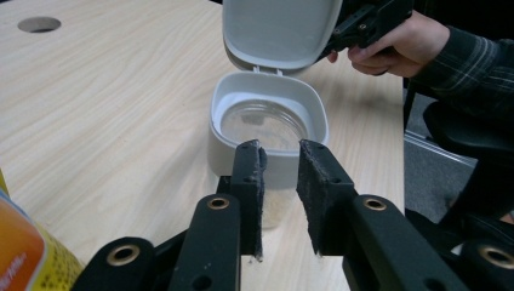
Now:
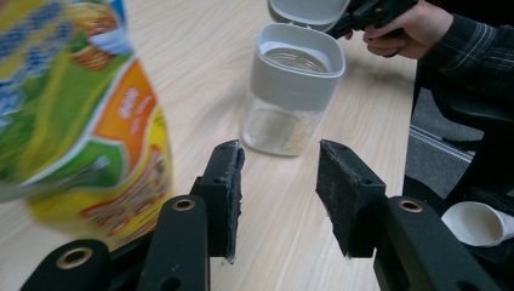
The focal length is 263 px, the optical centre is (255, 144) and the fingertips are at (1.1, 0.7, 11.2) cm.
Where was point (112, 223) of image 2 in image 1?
out of view
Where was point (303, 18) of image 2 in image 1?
[272, 61]
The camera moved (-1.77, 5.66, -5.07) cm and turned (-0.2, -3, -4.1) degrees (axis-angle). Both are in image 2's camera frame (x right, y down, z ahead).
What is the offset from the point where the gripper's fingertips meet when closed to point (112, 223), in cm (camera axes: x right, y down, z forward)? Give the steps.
In image 1: out of view, so can't triangulate
Estimated depth ≈ 13.0 cm
Right of the camera = (x - centre x) · depth / focal length = (112 - 255) · 13.0 / 263 = -7.1 cm
Down from the camera = (y - centre y) · depth / focal length = (223 - 144) · 13.0 / 263 = 3.9 cm
Offset = (right, down, depth) - fingertips = (-7.1, 3.9, 13.0) - (1.1, 0.7, 11.2) = (-8.2, 3.2, 1.8) cm
Between the fingers? no
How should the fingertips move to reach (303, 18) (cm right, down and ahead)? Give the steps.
In image 1: (272, 61)
Lens distortion: small
With the camera's turn undone = (272, 61) rotated by (0.2, 3, 4.1) degrees = (292, 61)
Disparity in y = 61 - 18 = 43 px
Pixels from centre = 61 - 144 = -83 px
Depth = (focal length · move down - pixels from centre · move ahead) / disparity = (263 · 5.66 - (-83) · (-5.07)) / 43 = (1488.58 - 420.81) / 43 = 1067.77 / 43 = 24.8 cm
Right of the camera = (x - centre x) · depth / focal length = (303 - 255) · 24.8 / 263 = 4.5 cm
Down from the camera = (y - centre y) · depth / focal length = (18 - 144) · 24.8 / 263 = -11.9 cm
Offset = (right, down, depth) - fingertips = (4.5, -11.9, 24.8) - (1.1, 0.7, 11.2) = (3.4, -12.6, 13.6) cm
Between the fingers? no
